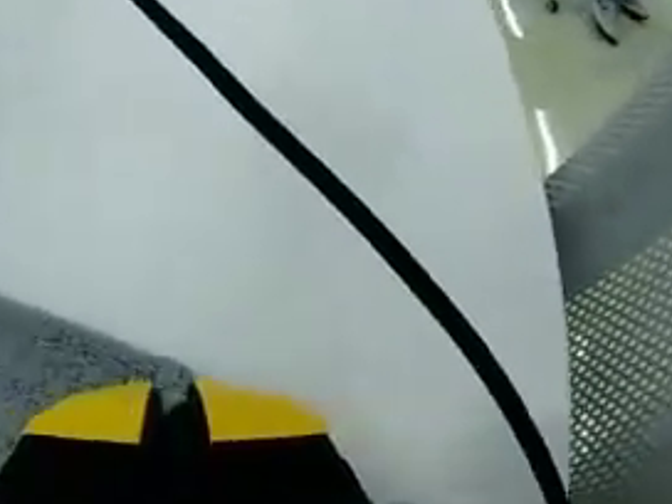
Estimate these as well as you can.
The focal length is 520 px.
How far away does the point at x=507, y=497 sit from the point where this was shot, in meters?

0.128 meters

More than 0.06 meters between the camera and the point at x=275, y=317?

Yes

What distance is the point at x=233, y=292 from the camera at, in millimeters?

152 millimeters

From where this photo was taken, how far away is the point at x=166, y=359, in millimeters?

135 millimeters

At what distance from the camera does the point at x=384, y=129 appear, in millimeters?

206 millimeters

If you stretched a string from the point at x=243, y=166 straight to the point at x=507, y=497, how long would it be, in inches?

5.5 inches

